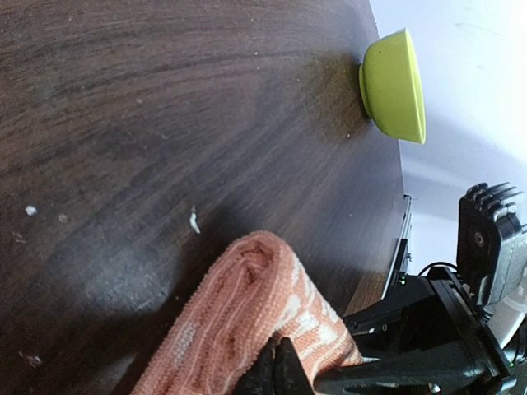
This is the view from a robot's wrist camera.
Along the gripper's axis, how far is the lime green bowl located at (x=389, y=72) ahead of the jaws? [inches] 6.1 inches.
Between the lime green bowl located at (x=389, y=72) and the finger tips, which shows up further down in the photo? The finger tips.
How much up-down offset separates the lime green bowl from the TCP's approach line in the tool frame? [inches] Up: 4.2 inches.
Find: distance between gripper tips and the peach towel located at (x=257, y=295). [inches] 1.2 inches.
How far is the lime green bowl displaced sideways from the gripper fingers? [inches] Right: 3.6 inches.
